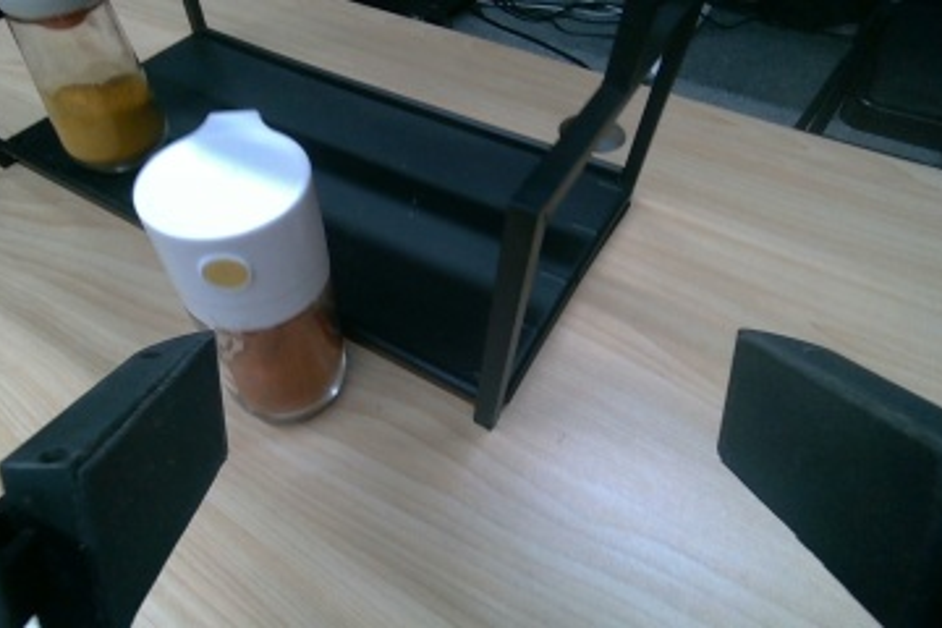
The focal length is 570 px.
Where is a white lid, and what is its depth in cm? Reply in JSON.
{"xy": [226, 194], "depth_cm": 18.4}
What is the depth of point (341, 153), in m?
0.389
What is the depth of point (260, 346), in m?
0.219
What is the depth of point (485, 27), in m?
1.813
